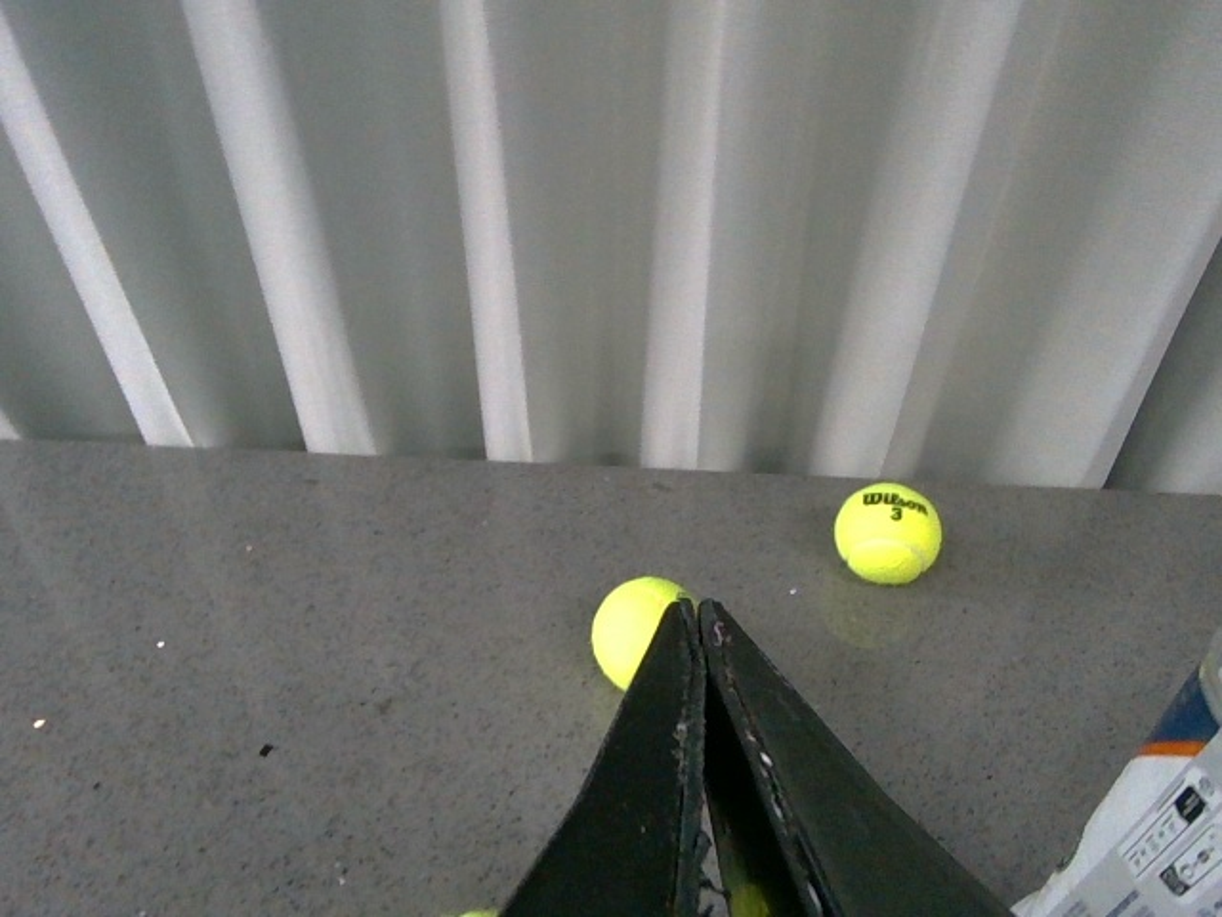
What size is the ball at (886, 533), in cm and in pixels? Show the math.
Real size ≈ 6.7 cm
Opposite edges: (835, 533), (940, 533)
Apparent size = 940 − 835 = 105 px
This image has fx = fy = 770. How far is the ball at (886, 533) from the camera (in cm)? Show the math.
Depth = focal length × real size / apparent size = 770 × 6.7 / 105 = 49.1 cm
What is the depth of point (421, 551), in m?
0.546
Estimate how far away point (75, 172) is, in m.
0.489
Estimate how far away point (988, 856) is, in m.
0.371
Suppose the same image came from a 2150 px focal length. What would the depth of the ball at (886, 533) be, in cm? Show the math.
Depth = focal length × real size / apparent size = 2150 × 6.7 / 105 = 137.2 cm
